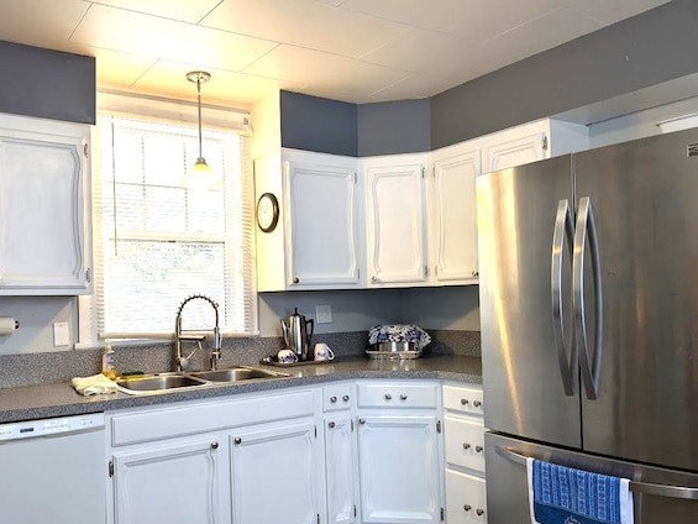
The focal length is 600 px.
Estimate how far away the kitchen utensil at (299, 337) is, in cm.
344.1
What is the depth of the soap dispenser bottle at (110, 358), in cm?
293.8
